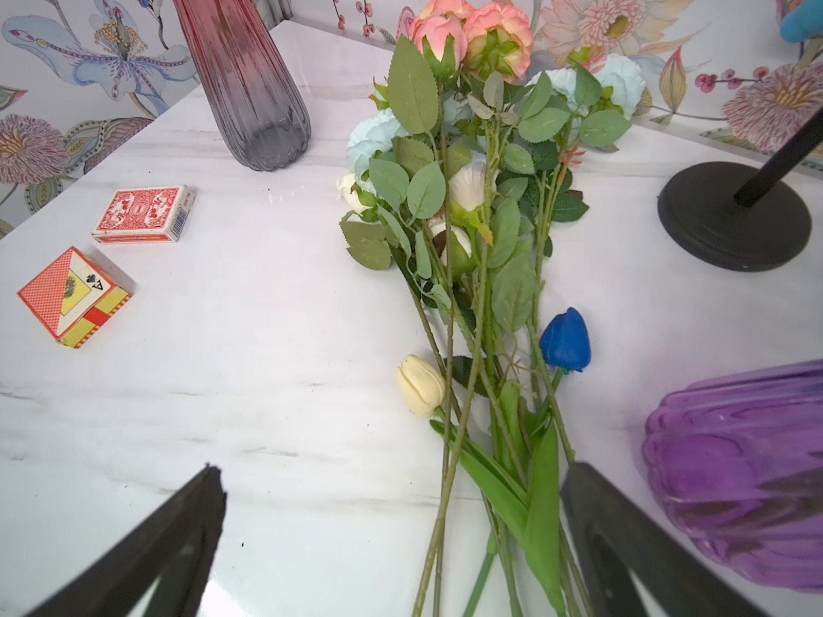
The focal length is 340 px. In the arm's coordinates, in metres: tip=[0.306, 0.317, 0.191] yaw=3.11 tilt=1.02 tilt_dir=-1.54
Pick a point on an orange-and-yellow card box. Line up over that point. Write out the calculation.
Orange-and-yellow card box: pixel (71, 296)
Where the gripper would land: (419, 512)
Error right in the picture ~ -0.338 m
Error up in the picture ~ 0.170 m
Picture right, in the arm's axes = (cos(yaw), sin(yaw)) = (cos(3.11), sin(3.11)) = (-1.000, 0.032)
Picture up, in the arm's axes = (-sin(yaw), cos(yaw)) = (-0.032, -1.000)
Move = error right * picture right + error up * picture up = -0.338 * (-1.000, 0.032) + 0.170 * (-0.032, -1.000) = (0.333, -0.181) m
Goal = tip + move = (0.306, 0.317) + (0.333, -0.181) = (0.639, 0.136) m
Length of the move = sqrt(0.333**2 + (-0.181)**2) = 0.379 m
Already lined up (within 0.02 m)? 0.379 >= 0.02, so no
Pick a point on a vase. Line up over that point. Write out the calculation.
Vase: pixel (253, 97)
Where the gripper would land: (419, 512)
Error right in the picture ~ -0.155 m
Error up in the picture ~ 0.343 m
Picture right, in the arm's axes = (cos(yaw), sin(yaw)) = (cos(3.11), sin(3.11)) = (-1.000, 0.032)
Picture up, in the arm's axes = (-sin(yaw), cos(yaw)) = (-0.032, -1.000)
Move = error right * picture right + error up * picture up = -0.155 * (-1.000, 0.032) + 0.343 * (-0.032, -1.000) = (0.144, -0.348) m
Goal = tip + move = (0.306, 0.317) + (0.144, -0.348) = (0.450, -0.031) m
Length of the move = sqrt(0.144**2 + (-0.348)**2) = 0.377 m
Already lined up (within 0.02 m)? 0.377 >= 0.02, so no
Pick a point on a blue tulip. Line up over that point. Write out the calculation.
Blue tulip: pixel (565, 345)
Where the gripper would land: (419, 512)
Error right in the picture ~ 0.112 m
Error up in the picture ~ 0.099 m
Picture right, in the arm's axes = (cos(yaw), sin(yaw)) = (cos(3.11), sin(3.11)) = (-1.000, 0.032)
Picture up, in the arm's axes = (-sin(yaw), cos(yaw)) = (-0.032, -1.000)
Move = error right * picture right + error up * picture up = 0.112 * (-1.000, 0.032) + 0.099 * (-0.032, -1.000) = (-0.115, -0.095) m
Goal = tip + move = (0.306, 0.317) + (-0.115, -0.095) = (0.191, 0.222) m
Length of the move = sqrt((-0.115)**2 + (-0.095)**2) = 0.149 m
Already lined up (within 0.02 m)? 0.149 >= 0.02, so no
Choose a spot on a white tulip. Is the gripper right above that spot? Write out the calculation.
White tulip: pixel (346, 181)
Where the gripper would land: (419, 512)
Error right in the picture ~ -0.063 m
Error up in the picture ~ 0.269 m
Picture right, in the arm's axes = (cos(yaw), sin(yaw)) = (cos(3.11), sin(3.11)) = (-1.000, 0.032)
Picture up, in the arm's axes = (-sin(yaw), cos(yaw)) = (-0.032, -1.000)
Move = error right * picture right + error up * picture up = -0.063 * (-1.000, 0.032) + 0.269 * (-0.032, -1.000) = (0.054, -0.271) m
Goal = tip + move = (0.306, 0.317) + (0.054, -0.271) = (0.360, 0.046) m
Length of the move = sqrt(0.054**2 + (-0.271)**2) = 0.276 m
Lined up (within 0.02 m)? 0.276 >= 0.02, so no
